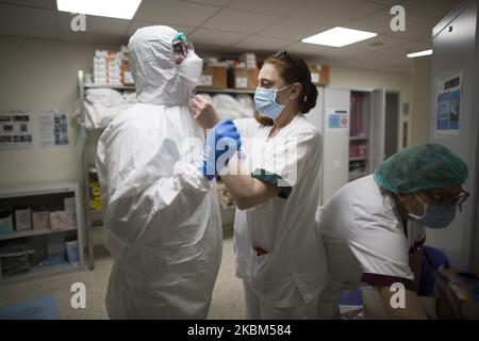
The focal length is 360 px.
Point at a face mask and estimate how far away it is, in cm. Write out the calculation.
Pixel: (434, 215)
Edge pixels: (409, 213), (455, 216)
Span in the image = √((455 - 409)² + (216 - 213)²) = 46 px
Physical span ≈ 15.2 cm
Distance from the camera = focal length · physical span / span in the image = 360 · 15.2 / 46 = 119.0 cm
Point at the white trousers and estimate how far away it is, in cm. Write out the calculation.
Pixel: (274, 311)
Edge pixels: (246, 304), (315, 313)
Span in the image = √((315 - 246)² + (313 - 304)²) = 70 px
Physical span ≈ 26.5 cm
Distance from the camera = focal length · physical span / span in the image = 360 · 26.5 / 70 = 136.3 cm
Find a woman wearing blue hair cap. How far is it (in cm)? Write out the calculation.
Pixel: (389, 225)
Edge pixels: (325, 317), (444, 148)
Span in the image = √((444 - 325)² + (317 - 148)²) = 207 px
Physical span ≈ 70.2 cm
Distance from the camera = focal length · physical span / span in the image = 360 · 70.2 / 207 = 122.1 cm
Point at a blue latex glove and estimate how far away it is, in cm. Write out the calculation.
Pixel: (219, 147)
Edge pixels: (207, 177), (231, 120)
Span in the image = √((231 - 207)² + (177 - 120)²) = 62 px
Physical span ≈ 17.9 cm
Distance from the camera = focal length · physical span / span in the image = 360 · 17.9 / 62 = 103.9 cm
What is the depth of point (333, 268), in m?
1.461
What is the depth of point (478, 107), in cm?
131.0
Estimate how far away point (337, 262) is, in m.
1.439
